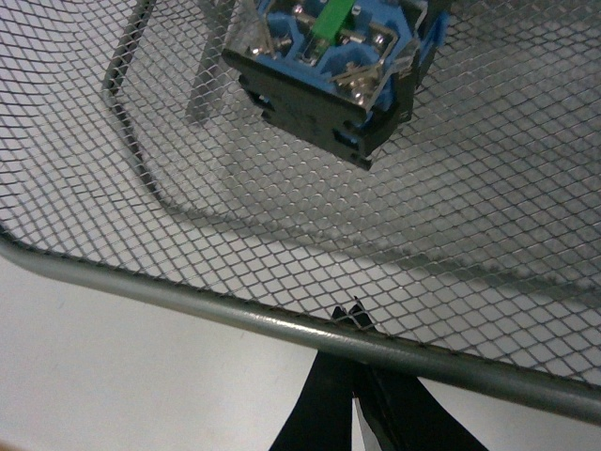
> The surface at (92, 407) to the surface at (347, 23), how far in centimetres? Round it. Return JSON.
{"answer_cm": 19}
> Which is the far one, the surface at (347, 23) or the surface at (347, 426)? Return JSON.
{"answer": "surface at (347, 23)"}
> The surface at (92, 407): less than 11cm from camera? Return JSON.
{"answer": false}
> farther from camera: the surface at (165, 362) or the surface at (4, 325)? Return JSON.
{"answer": "surface at (4, 325)"}
> depth from camera for the surface at (207, 355)
Measure in centimetres. Round it. Return JSON.
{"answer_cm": 17}
